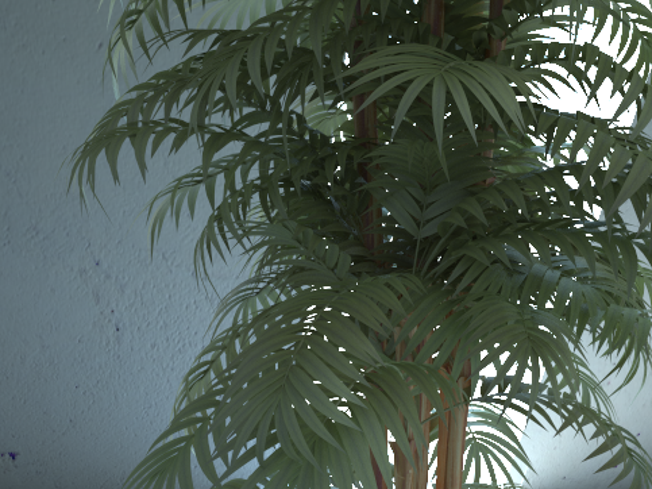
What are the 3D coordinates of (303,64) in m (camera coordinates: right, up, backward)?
(-0.02, 0.20, -1.35)

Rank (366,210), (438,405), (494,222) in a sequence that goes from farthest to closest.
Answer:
(366,210) → (494,222) → (438,405)

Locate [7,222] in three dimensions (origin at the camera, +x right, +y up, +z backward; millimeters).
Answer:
(-681, 46, -2624)

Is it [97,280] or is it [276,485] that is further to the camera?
[97,280]

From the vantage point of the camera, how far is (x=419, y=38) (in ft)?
4.77

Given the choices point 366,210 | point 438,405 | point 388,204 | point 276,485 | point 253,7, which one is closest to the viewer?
point 276,485

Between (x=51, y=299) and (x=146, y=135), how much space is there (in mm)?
1551

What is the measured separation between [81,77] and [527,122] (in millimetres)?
1404

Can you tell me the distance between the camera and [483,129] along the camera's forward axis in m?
1.36

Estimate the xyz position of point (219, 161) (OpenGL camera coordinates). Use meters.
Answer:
(-0.13, 0.10, -1.53)

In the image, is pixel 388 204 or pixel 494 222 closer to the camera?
pixel 494 222

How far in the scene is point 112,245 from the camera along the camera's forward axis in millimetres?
2697

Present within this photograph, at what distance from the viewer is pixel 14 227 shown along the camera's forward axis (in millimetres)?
2635

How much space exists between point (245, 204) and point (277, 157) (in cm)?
7

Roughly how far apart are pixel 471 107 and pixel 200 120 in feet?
1.05

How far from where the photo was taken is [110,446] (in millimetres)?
3127

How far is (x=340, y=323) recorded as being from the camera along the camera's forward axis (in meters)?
1.11

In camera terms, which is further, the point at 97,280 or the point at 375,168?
the point at 97,280

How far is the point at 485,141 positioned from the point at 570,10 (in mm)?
243

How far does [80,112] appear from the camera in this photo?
8.09 feet

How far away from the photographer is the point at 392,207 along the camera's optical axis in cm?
136

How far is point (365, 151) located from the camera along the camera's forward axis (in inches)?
53.8

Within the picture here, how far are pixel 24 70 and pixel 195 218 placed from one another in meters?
0.49
